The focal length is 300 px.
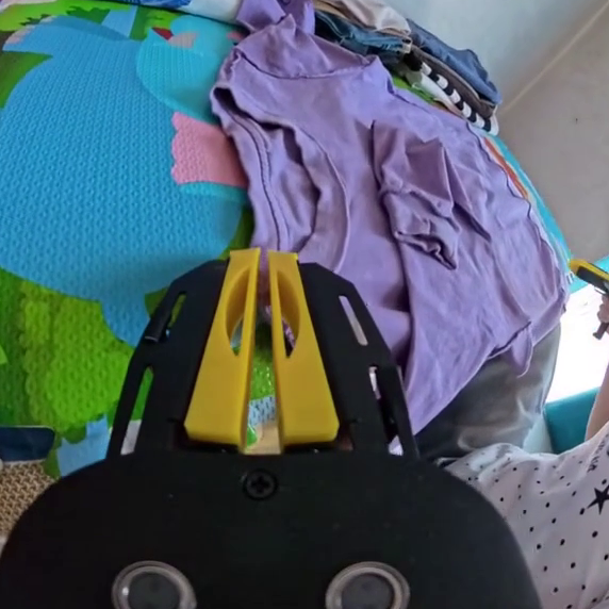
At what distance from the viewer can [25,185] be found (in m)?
0.168

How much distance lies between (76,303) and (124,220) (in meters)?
0.082

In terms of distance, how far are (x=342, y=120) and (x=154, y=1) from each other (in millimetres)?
464

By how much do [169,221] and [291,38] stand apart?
467mm

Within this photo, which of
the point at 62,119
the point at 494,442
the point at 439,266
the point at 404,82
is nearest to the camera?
the point at 62,119

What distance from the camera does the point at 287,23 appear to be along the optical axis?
1.378 feet

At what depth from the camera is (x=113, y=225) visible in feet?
0.683

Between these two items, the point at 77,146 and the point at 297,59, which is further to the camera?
the point at 297,59

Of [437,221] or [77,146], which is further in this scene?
[437,221]

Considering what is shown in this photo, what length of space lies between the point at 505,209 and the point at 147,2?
0.944 m

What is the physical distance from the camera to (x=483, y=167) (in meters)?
0.713

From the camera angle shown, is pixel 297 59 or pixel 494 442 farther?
pixel 494 442

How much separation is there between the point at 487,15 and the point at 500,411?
175.9 cm

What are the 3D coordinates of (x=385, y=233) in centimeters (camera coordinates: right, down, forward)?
(10.3, -8.5, 36.2)

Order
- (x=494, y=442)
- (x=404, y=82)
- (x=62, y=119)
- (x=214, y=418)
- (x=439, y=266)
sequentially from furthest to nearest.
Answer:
(x=404, y=82) > (x=494, y=442) > (x=439, y=266) > (x=62, y=119) > (x=214, y=418)

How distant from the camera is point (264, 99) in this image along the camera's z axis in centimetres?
36.5

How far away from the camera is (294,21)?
435mm

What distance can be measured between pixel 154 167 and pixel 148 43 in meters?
0.294

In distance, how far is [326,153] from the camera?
1.160 ft

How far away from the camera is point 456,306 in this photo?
365mm

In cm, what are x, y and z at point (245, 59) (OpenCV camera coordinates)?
(-8.9, -40.0, 37.8)

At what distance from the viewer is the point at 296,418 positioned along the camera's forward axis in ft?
0.228

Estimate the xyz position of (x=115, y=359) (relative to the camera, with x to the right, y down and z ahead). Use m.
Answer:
(-0.130, 0.043, 0.185)
